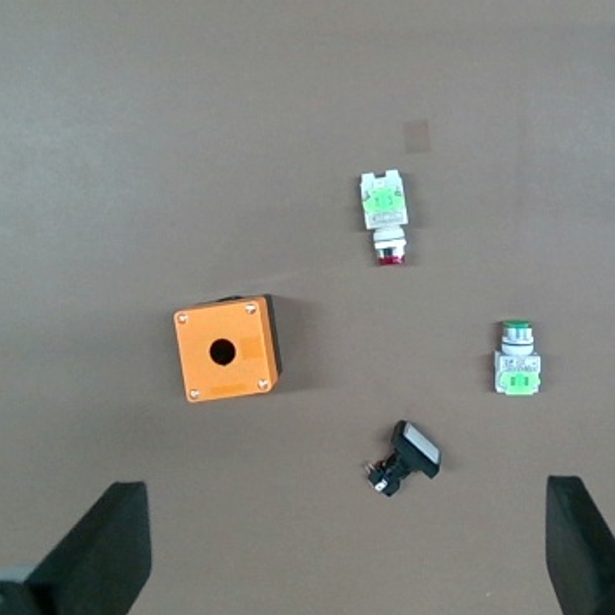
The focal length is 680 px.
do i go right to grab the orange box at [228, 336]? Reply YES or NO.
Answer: NO
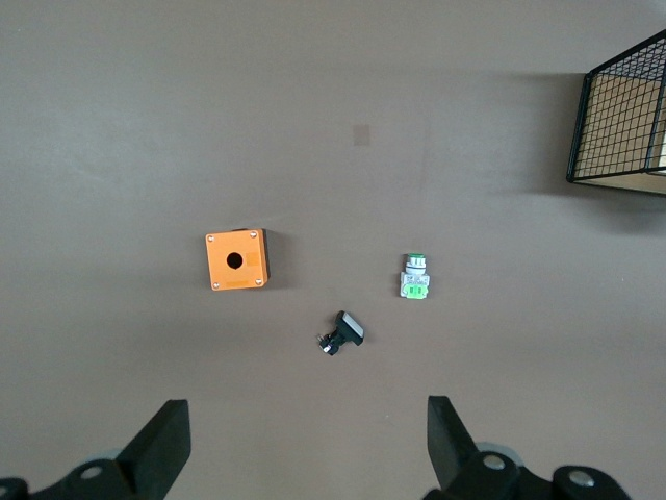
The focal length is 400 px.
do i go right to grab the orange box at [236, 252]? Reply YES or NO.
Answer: NO
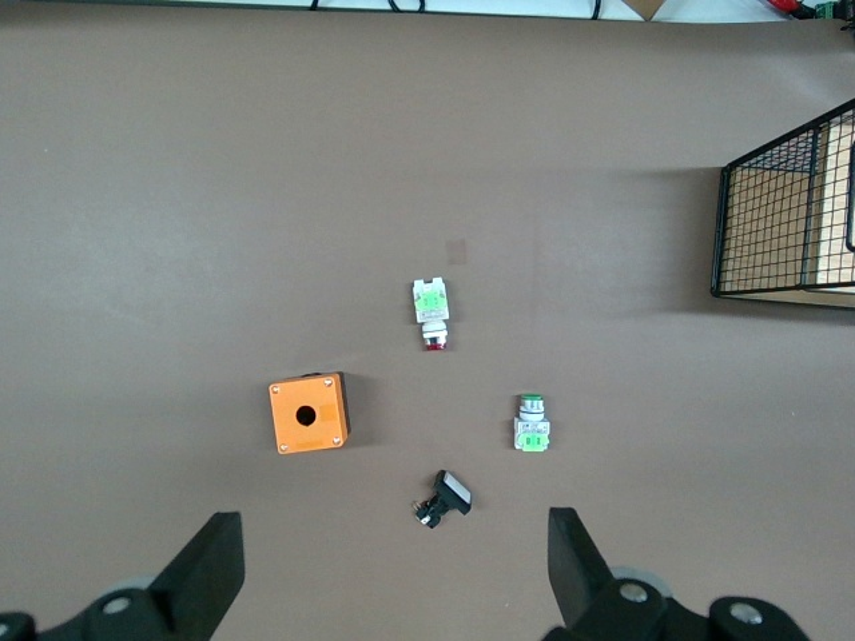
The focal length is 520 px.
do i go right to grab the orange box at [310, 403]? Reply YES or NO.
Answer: NO
